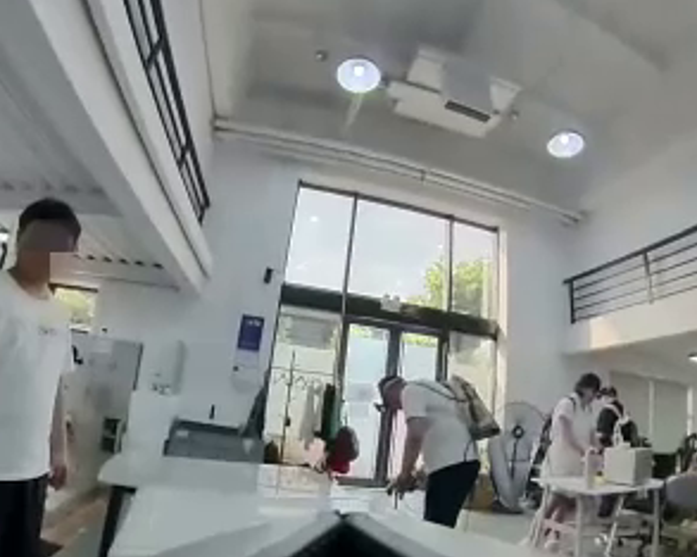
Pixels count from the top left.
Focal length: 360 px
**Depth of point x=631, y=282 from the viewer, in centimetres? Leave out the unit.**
398.7

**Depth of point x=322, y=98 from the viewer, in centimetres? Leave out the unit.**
502.5

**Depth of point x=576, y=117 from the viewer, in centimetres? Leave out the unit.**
446.1

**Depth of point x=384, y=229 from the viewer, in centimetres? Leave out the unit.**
517.9

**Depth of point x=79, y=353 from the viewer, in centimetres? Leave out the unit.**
340.7

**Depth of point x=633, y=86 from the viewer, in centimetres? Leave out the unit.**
374.4

